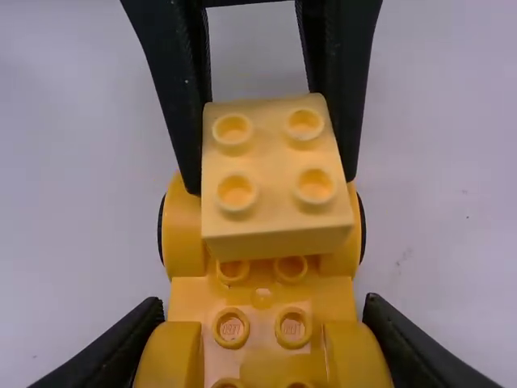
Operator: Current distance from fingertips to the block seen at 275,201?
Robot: About 4.2 centimetres
